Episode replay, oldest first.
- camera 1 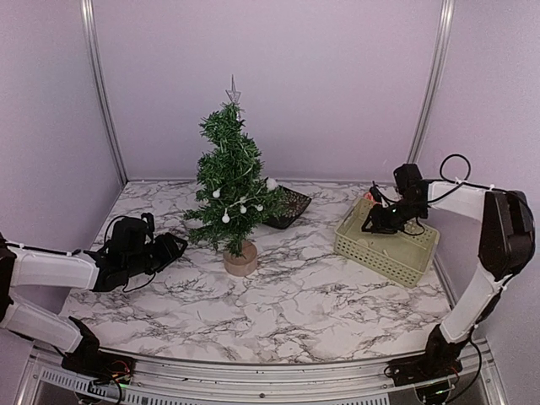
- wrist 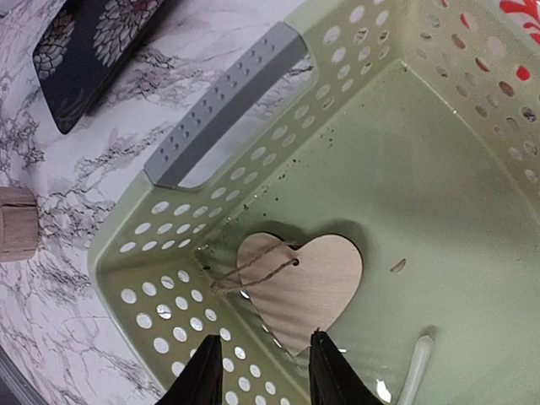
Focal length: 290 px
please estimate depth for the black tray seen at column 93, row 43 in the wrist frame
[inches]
9.4 in.

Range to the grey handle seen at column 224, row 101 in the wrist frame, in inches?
3.9 in.

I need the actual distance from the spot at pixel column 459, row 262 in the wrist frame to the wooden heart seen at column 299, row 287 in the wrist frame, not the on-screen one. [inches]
3.8 in.

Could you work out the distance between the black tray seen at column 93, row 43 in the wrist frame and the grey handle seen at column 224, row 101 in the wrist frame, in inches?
9.9 in.

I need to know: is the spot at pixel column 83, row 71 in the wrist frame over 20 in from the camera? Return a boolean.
False

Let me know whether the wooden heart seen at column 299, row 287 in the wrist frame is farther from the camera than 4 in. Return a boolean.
True

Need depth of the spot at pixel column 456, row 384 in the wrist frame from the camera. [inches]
5.3 in.

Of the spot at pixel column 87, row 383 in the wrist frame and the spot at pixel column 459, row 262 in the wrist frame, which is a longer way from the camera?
The spot at pixel column 87, row 383 in the wrist frame.

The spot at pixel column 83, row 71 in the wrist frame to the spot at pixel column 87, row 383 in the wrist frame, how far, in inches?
13.6 in.

